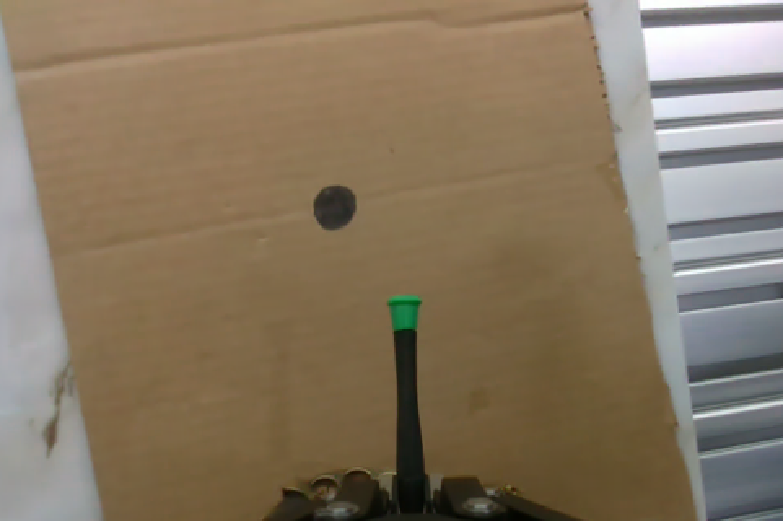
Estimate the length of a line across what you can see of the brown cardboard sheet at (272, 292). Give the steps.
Actual size: about 29.5 cm
Opposite edges: (59, 292), (643, 292)
Size in the image = 643 - 59 = 584 px
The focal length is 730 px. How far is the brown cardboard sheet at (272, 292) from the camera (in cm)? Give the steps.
Distance from the camera = focal length * actual size / size in the image = 730 * 29.5 / 584 = 36.9 cm
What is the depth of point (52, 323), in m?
0.348
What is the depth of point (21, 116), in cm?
34.5
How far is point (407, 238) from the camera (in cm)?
37.5
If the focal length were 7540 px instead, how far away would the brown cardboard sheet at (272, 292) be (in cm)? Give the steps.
Distance from the camera = focal length * actual size / size in the image = 7540 * 29.5 / 584 = 380.9 cm
